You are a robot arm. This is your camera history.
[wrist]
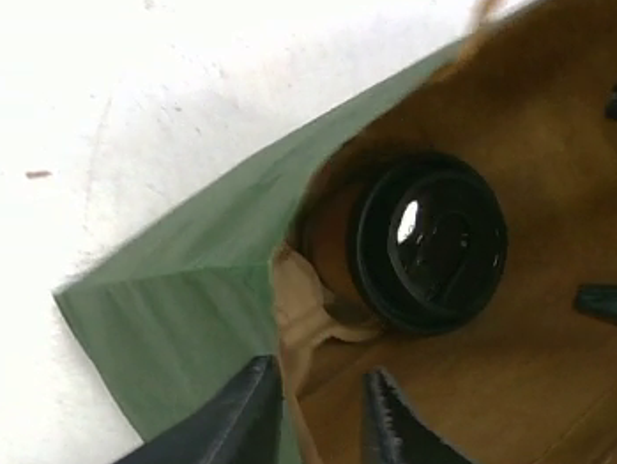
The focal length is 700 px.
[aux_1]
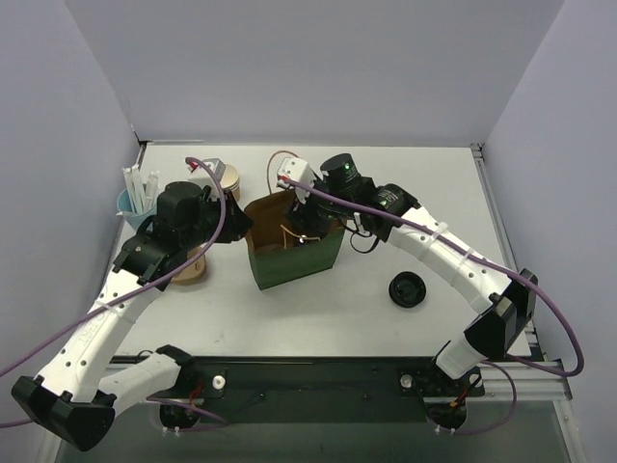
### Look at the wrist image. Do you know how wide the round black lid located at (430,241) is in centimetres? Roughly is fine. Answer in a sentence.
Width-wise, the round black lid located at (430,241) comes in at 8 centimeters.

